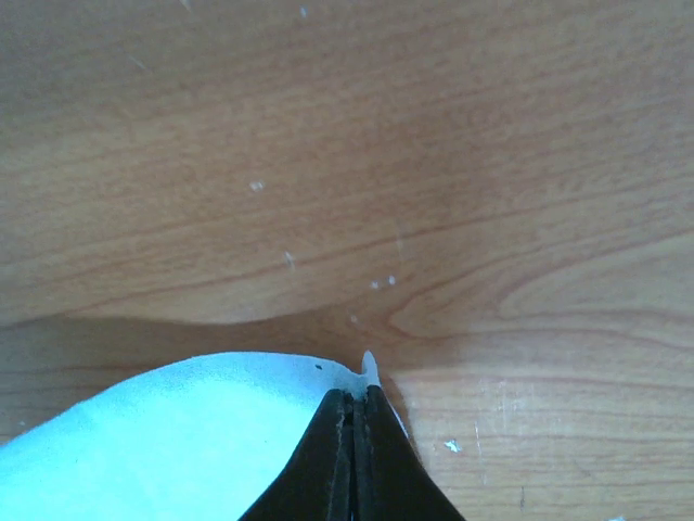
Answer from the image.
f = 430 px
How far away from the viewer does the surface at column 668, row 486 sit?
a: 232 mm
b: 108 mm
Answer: b
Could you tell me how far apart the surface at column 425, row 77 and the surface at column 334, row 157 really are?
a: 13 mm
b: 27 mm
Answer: b
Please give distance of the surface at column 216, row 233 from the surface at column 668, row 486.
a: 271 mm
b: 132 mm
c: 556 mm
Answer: b
